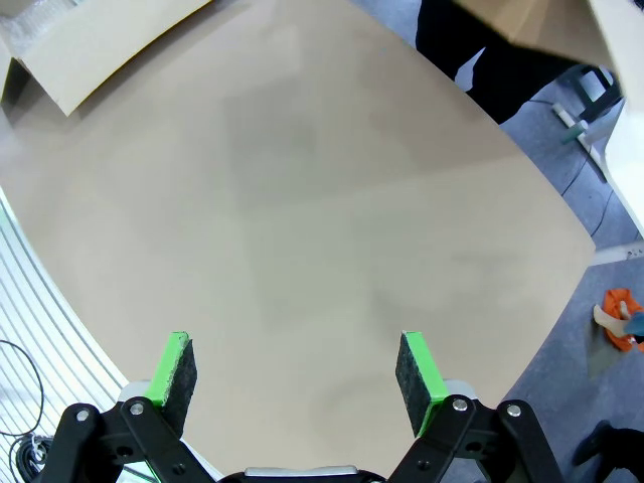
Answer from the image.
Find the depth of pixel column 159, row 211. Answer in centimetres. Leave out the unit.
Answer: 41
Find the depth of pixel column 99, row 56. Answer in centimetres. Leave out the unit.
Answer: 38
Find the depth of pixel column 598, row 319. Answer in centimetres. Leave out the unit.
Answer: 136
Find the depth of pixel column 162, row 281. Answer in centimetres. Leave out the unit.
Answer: 40
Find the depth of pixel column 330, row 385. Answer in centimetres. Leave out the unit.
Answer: 40
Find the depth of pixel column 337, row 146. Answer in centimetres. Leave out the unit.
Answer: 44
